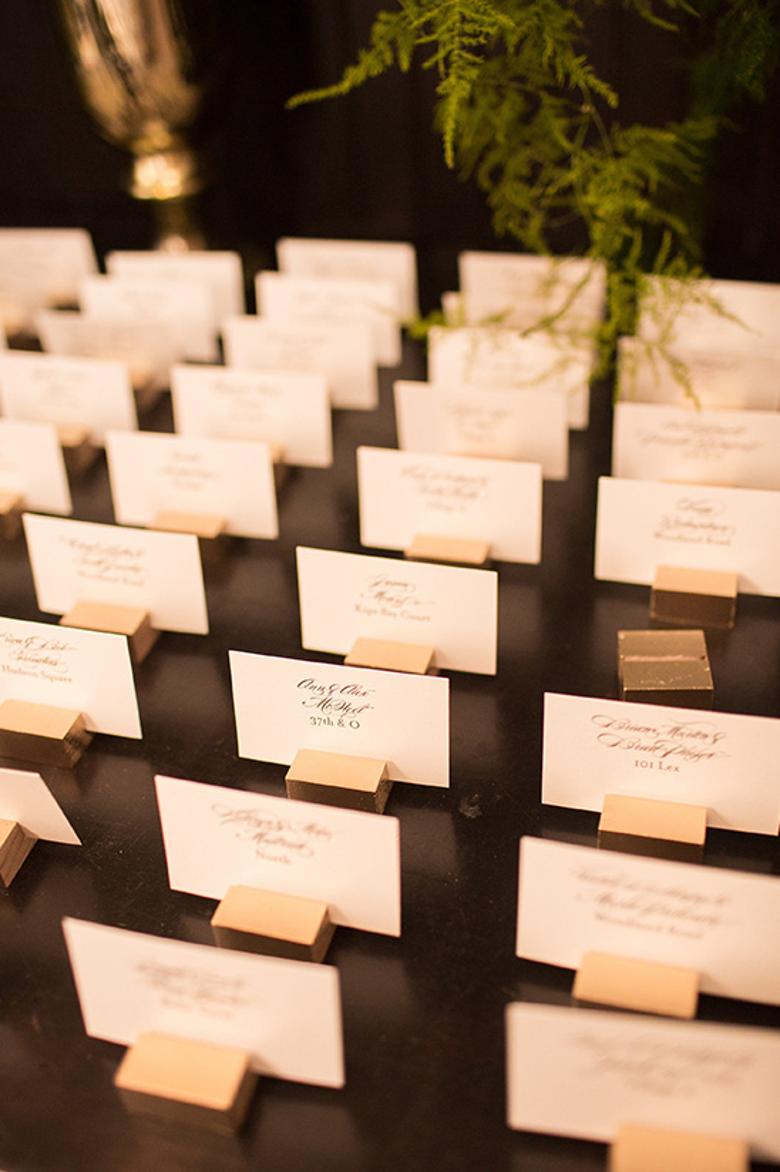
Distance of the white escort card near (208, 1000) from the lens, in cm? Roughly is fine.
51
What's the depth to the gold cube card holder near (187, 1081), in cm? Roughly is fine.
51
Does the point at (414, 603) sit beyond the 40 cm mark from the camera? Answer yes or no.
Yes
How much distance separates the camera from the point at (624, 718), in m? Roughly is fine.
0.56
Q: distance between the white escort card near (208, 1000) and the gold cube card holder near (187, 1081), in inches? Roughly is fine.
1
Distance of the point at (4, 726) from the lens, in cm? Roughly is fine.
64
